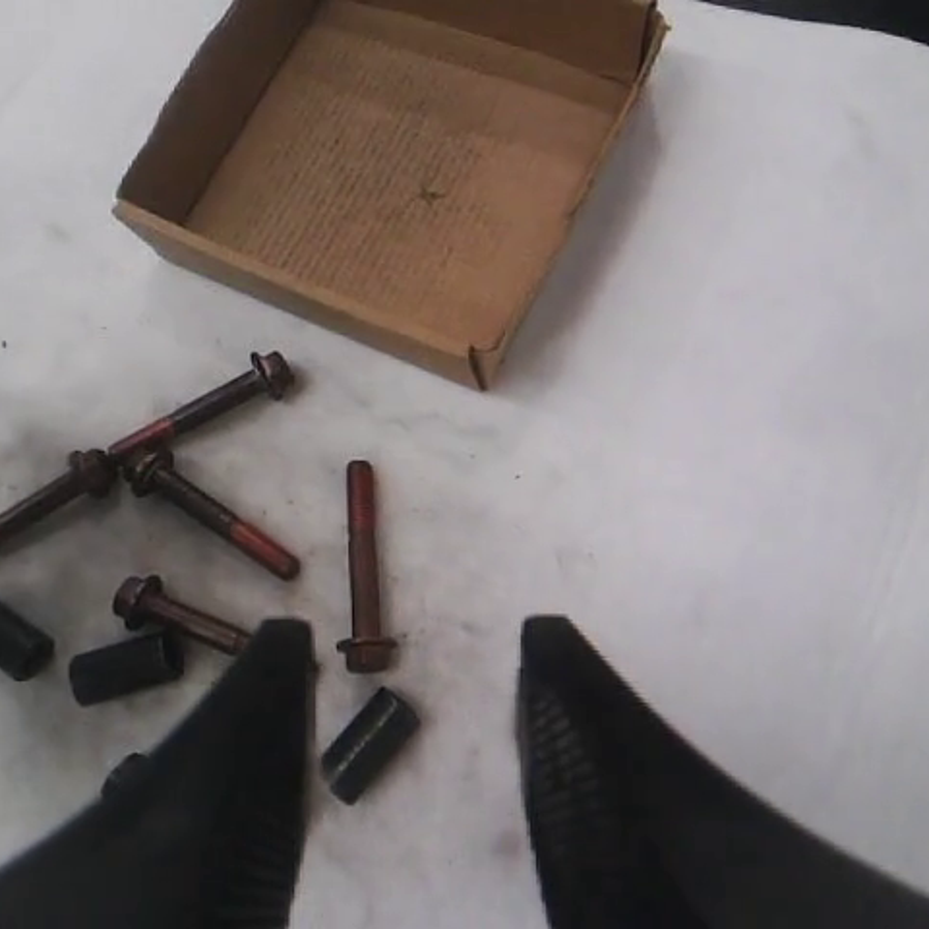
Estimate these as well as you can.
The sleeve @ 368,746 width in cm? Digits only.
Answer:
1.7
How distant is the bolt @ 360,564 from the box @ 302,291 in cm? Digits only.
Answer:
9.8
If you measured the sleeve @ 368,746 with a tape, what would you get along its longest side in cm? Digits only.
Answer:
3.6
